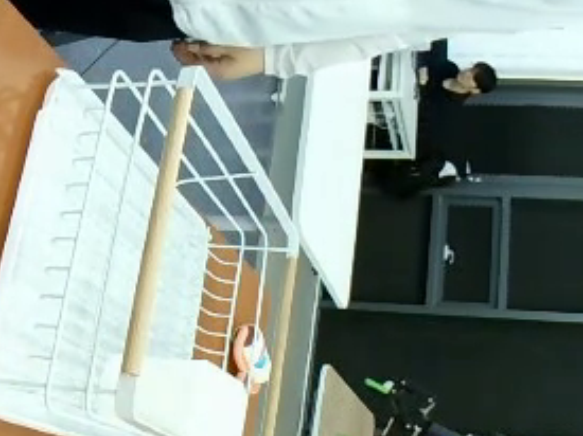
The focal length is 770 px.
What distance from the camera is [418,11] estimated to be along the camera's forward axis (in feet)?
2.584

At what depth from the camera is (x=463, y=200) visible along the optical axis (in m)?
3.451

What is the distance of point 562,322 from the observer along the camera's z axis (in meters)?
3.144

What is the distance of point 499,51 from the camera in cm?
362.9

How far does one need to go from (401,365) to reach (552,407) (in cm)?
67.3

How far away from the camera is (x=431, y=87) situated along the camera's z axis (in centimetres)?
369.3

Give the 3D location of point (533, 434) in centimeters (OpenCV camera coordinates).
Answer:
(101.4, 88.1, 299.4)

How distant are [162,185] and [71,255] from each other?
0.160 m

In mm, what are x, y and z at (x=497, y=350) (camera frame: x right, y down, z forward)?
(883, 554, 3171)

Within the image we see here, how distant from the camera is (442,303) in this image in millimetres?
3292

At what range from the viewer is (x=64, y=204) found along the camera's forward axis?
0.681 m

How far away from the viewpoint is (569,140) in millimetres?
3453

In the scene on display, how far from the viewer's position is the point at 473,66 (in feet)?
11.773

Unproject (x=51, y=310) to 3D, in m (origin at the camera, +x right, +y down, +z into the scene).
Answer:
(-0.213, 0.082, 0.660)

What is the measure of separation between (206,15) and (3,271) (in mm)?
365
